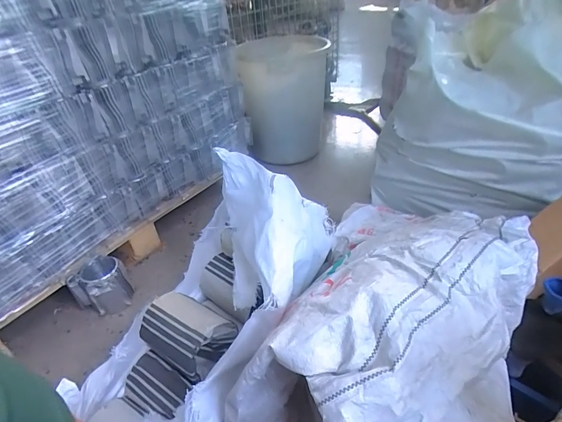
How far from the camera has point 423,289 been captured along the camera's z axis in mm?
495

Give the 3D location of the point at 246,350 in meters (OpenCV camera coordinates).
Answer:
(-0.061, 0.250, 0.629)

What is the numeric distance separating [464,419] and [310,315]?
21.7 centimetres

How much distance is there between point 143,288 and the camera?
3.667 ft

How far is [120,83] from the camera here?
95.8 cm

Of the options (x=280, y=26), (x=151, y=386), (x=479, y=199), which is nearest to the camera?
(x=151, y=386)

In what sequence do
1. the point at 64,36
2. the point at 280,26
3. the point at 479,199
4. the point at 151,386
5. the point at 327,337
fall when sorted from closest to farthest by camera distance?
the point at 327,337 → the point at 151,386 → the point at 64,36 → the point at 479,199 → the point at 280,26

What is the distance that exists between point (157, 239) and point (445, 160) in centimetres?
91.2

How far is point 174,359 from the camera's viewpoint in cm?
67.6

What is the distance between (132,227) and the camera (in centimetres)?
107.7

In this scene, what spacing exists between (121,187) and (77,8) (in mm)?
455

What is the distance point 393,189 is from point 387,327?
29.49 inches

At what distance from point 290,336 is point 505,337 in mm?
305

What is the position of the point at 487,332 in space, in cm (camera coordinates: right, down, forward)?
(28.5, 16.8, 48.5)

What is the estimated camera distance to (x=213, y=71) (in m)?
1.181

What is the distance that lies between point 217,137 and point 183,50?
11.83 inches

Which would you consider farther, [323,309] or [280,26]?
[280,26]

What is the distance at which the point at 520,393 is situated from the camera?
1.918 ft

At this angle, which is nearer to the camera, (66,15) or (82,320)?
(66,15)

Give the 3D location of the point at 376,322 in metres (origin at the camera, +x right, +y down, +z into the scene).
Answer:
(0.122, 0.143, 0.450)

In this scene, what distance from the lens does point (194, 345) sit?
645mm

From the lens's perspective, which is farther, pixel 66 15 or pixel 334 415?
pixel 66 15

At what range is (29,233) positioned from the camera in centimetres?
83.9
